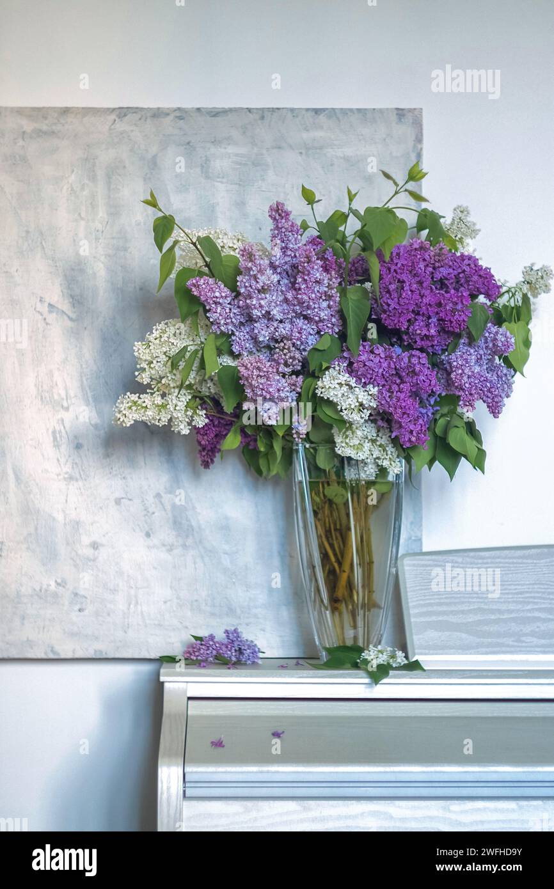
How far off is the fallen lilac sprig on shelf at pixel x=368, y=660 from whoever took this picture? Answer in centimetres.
163.2 cm
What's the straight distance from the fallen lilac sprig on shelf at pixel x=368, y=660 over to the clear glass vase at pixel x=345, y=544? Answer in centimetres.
15.3 cm
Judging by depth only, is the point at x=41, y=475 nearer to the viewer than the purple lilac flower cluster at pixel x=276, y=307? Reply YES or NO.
NO
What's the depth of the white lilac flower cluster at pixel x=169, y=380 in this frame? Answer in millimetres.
1654 mm
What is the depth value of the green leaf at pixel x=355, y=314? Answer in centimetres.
157.7 cm
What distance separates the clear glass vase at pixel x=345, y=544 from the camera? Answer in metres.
1.661 m
